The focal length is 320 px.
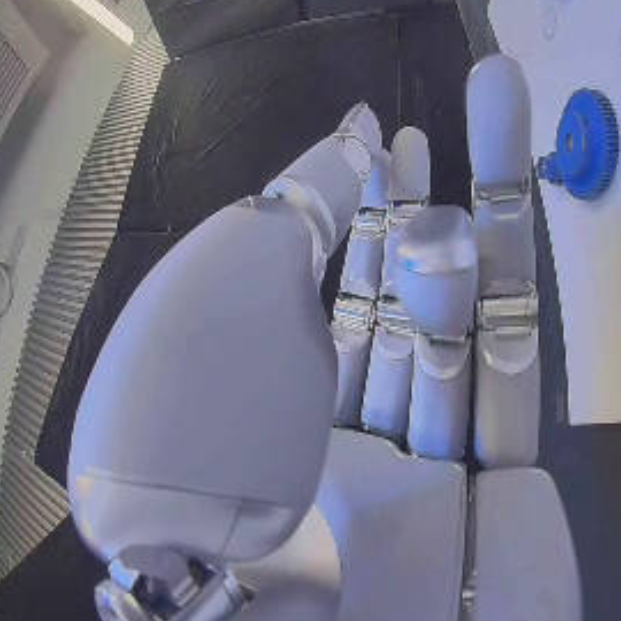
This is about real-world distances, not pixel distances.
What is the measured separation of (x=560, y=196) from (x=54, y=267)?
205.1 centimetres

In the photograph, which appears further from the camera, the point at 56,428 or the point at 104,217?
the point at 104,217

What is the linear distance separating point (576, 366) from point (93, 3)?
2.405m

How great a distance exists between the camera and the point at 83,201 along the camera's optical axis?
1455mm

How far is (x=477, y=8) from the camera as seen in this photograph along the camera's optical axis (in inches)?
11.77

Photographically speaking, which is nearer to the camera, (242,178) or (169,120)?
(242,178)

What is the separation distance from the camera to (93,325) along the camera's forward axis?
41.48 inches

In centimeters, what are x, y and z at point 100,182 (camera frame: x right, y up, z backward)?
(-115.5, 52.0, -142.9)

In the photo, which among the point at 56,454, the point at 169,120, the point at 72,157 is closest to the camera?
the point at 56,454

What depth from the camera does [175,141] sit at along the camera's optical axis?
114.4cm

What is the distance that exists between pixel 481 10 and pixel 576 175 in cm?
27.3

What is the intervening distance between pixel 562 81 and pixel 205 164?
42.55 inches

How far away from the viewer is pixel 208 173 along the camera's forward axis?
1025mm

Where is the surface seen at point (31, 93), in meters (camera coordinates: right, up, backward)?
(-2.326, 1.324, -1.704)

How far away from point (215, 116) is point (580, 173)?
1.205m

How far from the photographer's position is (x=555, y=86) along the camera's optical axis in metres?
0.181

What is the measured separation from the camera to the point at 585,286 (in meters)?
0.175

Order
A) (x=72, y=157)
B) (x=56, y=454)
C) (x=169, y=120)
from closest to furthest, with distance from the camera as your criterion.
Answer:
(x=56, y=454)
(x=169, y=120)
(x=72, y=157)

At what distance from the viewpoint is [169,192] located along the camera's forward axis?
1.089 meters

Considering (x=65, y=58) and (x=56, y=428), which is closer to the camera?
(x=56, y=428)

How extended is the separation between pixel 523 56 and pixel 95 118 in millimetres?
2403

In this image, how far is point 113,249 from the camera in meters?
1.155

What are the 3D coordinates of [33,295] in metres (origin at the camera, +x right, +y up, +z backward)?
(-1.662, 0.001, -1.471)
